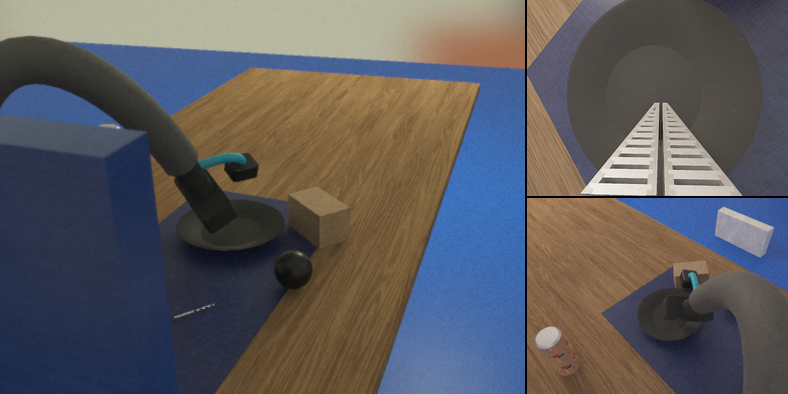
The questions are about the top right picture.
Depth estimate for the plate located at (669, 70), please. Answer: 4.7 in
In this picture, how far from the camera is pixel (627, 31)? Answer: 4.8 in
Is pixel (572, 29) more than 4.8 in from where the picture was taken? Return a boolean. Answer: True
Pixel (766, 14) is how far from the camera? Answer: 3.9 in
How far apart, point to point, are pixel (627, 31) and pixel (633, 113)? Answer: 3.2 in
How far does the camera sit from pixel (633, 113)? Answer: 5.1 in
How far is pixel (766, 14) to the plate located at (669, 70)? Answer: 3.5 in
